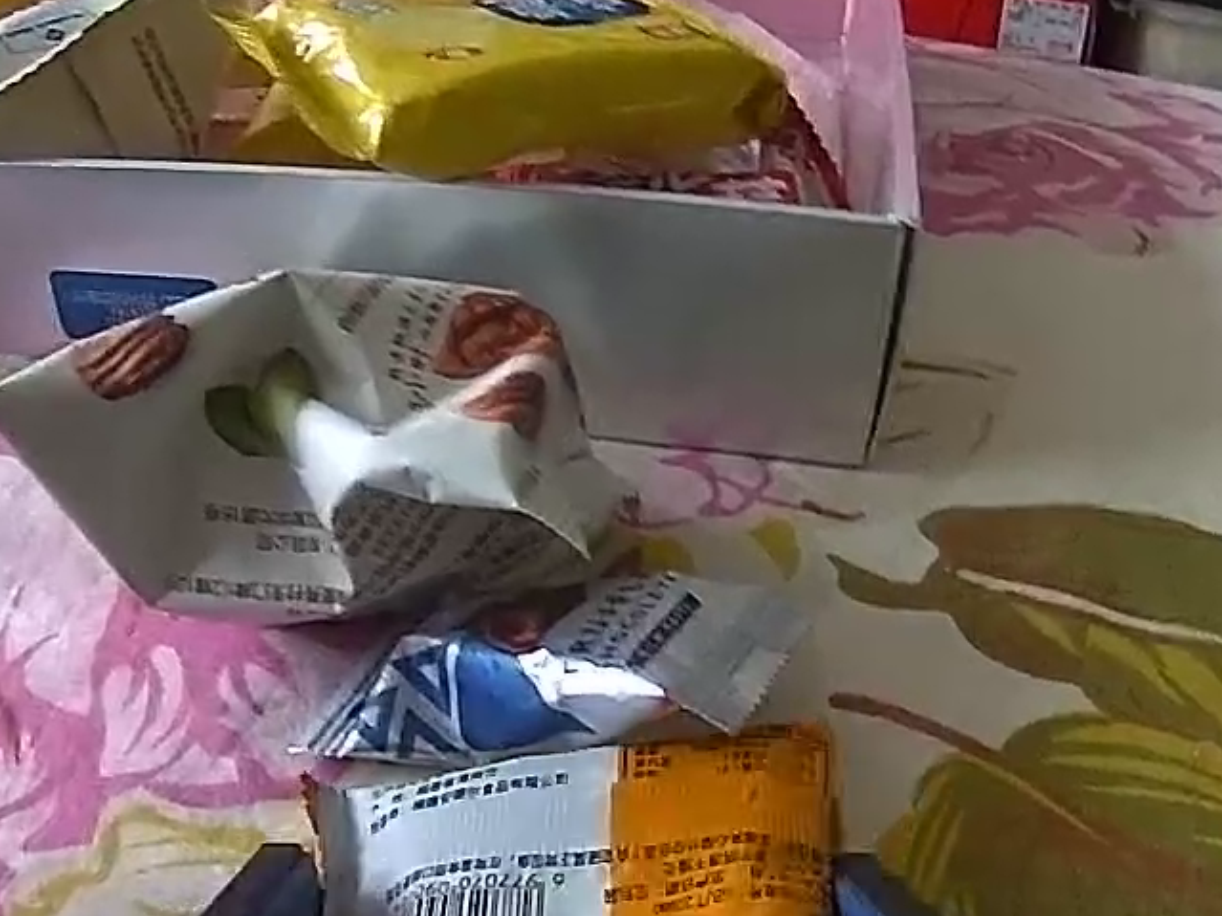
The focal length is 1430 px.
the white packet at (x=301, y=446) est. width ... 4.3 centimeters.
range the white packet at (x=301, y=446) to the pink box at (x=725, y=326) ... 8.0 centimeters.
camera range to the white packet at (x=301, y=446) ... 16.7 centimeters.
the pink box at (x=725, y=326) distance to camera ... 22.0 centimeters.
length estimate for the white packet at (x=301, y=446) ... 6.7 centimeters.
